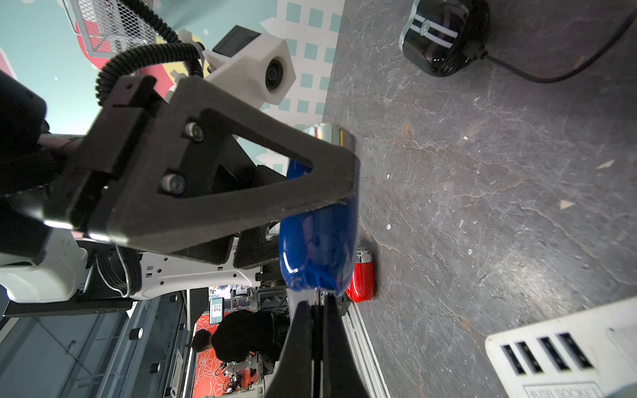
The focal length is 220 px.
- gripper centering move for the white power strip @ (567, 357): 12 centimeters right / 2 centimeters down
- the white power strip @ (567, 357) distance from viewpoint: 10 centimeters
